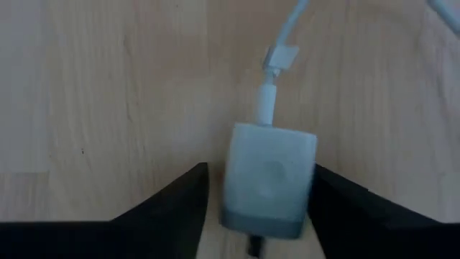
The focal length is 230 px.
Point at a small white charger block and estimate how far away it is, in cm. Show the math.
Location: (270, 160)
Endpoints: (259, 234), (276, 128)
Apparent size = √((276 - 259)² + (234 - 128)²) = 107 px
Actual size ≈ 4.1 cm
Distance from the camera = focal length · actual size / apparent size = 230 · 4.1 / 107 = 8.8 cm
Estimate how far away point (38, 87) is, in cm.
11.7
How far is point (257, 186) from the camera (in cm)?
8.8
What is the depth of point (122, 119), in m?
0.11
